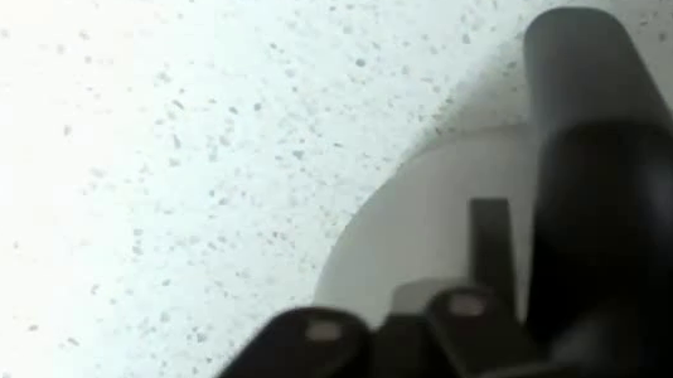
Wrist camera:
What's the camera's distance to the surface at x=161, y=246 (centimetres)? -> 33.2 cm
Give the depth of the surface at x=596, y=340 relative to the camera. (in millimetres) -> 143 mm
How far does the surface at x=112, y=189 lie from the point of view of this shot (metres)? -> 0.328 m
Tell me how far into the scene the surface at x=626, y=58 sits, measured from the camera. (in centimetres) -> 18.5 cm
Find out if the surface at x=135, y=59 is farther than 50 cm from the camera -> no
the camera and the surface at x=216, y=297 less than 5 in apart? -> no
